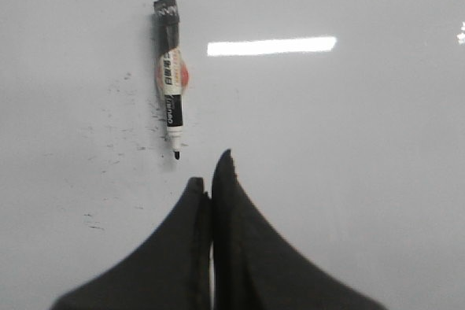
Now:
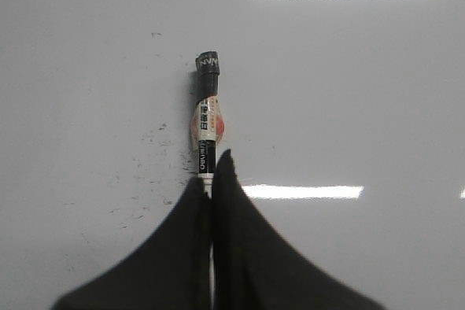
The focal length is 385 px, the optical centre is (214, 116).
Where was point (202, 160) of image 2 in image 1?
[169, 115]
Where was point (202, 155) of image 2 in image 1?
[169, 110]
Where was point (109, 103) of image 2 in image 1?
[68, 54]
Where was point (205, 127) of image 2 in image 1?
[170, 82]
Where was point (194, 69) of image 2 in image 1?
[153, 12]
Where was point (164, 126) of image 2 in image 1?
[128, 75]
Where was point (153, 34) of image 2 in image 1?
out of view
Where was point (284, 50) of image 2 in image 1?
out of view
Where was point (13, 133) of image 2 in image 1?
out of view
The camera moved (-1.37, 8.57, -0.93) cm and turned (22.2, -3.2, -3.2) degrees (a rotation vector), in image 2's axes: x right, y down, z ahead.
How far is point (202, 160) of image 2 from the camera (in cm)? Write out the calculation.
Same point in image 1: (169, 115)
Lens distortion: small
Corrected for the turn = (169, 115) rotated by (-22.2, 3.2, 3.2) degrees = (184, 269)
Parallax in y = 269 - 160 = 109 px
Pixels from centre = 269 - 116 = 153 px
Depth = (focal length · move down - pixels from centre · move ahead) / parallax = (385 · 8.57 - 153 · (-0.93)) / 109 = (3299.45 - (-142.29)) / 109 = 3441.74 / 109 = 31.6 cm
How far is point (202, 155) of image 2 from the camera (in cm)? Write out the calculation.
Same point in image 1: (169, 110)
Lens distortion: small
Corrected for the turn = (169, 110) rotated by (-22.2, 3.2, 3.2) degrees = (185, 264)
Parallax in y = 264 - 155 = 109 px
Pixels from centre = 264 - 116 = 148 px
Depth = (focal length · move down - pixels from centre · move ahead) / parallax = (385 · 8.57 - 148 · (-0.93)) / 109 = (3299.45 - (-137.64)) / 109 = 3437.09 / 109 = 31.5 cm
